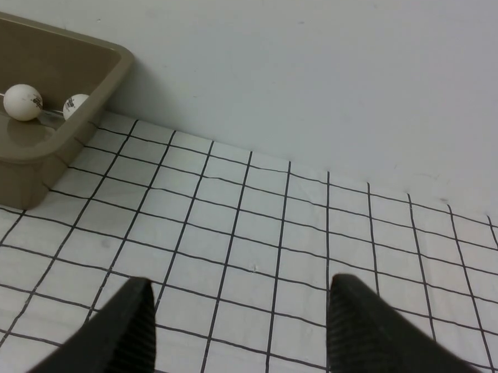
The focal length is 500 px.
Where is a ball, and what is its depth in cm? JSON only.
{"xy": [22, 98], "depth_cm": 53.7}
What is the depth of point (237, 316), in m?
0.417
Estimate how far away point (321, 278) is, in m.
0.468
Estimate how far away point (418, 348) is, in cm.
8.2
